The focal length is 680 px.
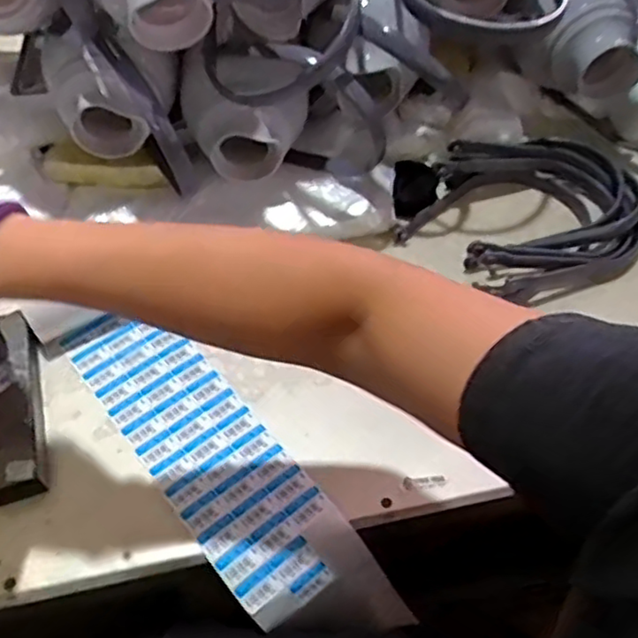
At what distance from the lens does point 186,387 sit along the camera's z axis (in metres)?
0.662

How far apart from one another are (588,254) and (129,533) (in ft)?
1.725

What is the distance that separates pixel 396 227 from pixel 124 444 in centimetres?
37.4

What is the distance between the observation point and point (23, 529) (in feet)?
1.941

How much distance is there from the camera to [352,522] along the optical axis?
22.85 inches

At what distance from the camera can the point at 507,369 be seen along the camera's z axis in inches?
11.93

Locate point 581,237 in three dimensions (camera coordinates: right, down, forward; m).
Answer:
(0.274, -0.085, 0.712)

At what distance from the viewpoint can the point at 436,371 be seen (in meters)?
0.370

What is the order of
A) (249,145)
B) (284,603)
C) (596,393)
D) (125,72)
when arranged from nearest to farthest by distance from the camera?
1. (596,393)
2. (284,603)
3. (125,72)
4. (249,145)

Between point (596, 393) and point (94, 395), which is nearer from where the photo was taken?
point (596, 393)

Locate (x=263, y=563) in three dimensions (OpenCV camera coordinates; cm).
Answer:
(-4.6, 20.2, 56.0)

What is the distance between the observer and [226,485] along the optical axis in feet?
1.969

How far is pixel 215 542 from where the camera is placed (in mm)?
566

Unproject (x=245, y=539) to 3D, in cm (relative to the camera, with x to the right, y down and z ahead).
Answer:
(-6.2, 18.5, 56.8)

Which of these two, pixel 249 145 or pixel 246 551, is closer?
pixel 246 551

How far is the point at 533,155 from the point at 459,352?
491 mm

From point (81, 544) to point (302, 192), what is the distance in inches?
16.97

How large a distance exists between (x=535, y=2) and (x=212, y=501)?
0.680m

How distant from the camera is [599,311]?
0.759m

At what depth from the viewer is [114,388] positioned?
668 mm

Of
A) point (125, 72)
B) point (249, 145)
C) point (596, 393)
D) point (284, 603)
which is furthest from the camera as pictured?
point (249, 145)

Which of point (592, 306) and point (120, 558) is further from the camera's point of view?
point (592, 306)

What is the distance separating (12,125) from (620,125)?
73.8 centimetres
